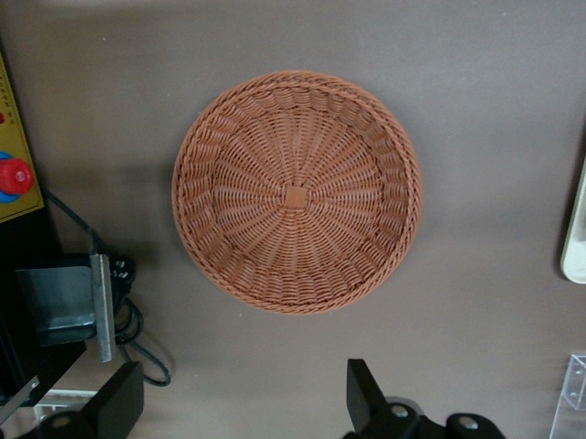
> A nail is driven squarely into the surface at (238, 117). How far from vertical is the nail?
59°
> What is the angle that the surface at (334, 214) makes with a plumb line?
88°
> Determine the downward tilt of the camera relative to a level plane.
72°
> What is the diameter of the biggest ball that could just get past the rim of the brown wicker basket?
10.7 in
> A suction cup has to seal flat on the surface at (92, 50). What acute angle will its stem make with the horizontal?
90°
